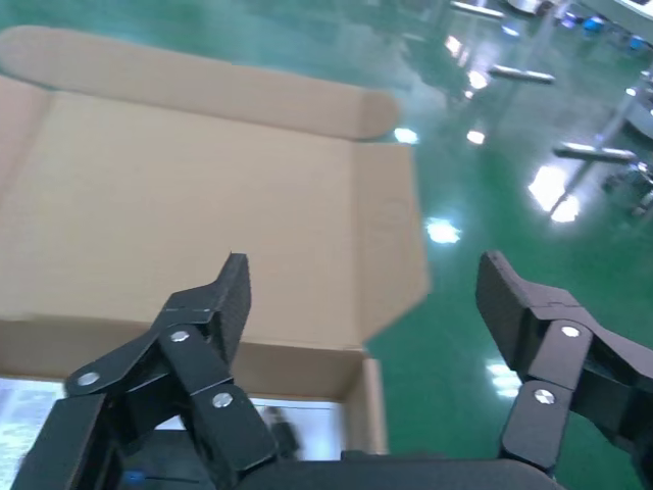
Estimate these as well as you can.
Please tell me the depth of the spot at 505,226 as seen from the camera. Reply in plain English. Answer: Depth: 1.50m.
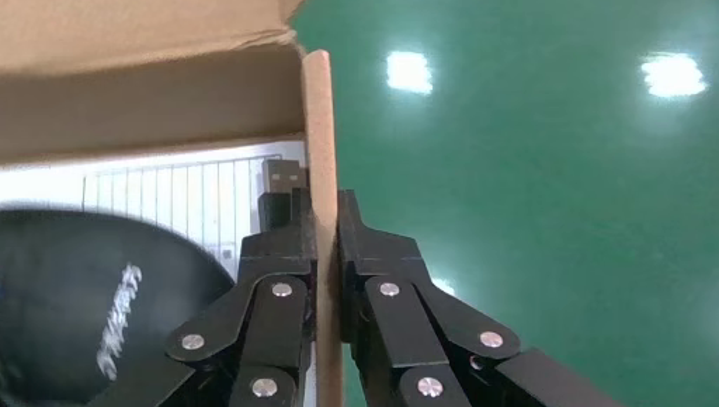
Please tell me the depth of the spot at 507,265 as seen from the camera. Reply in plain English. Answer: Depth: 1.18m.
